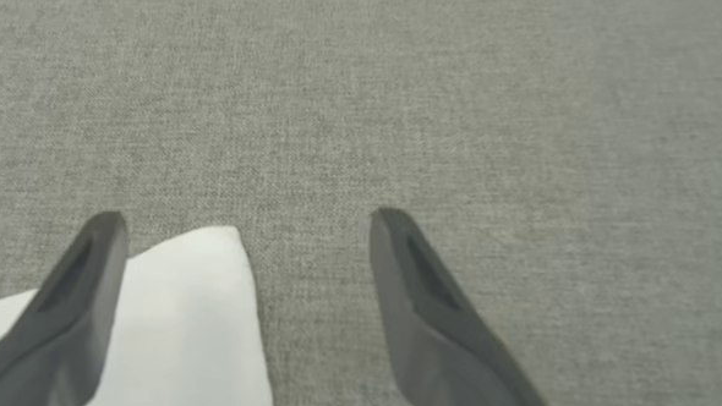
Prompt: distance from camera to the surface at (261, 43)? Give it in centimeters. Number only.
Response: 19.0

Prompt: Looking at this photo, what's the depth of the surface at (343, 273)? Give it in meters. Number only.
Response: 0.153

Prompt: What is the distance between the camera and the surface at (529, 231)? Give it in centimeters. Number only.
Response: 16.4

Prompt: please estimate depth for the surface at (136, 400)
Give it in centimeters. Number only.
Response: 13.0

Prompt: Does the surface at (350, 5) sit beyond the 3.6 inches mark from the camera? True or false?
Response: true

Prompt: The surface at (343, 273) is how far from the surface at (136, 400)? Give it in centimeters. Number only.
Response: 5.6

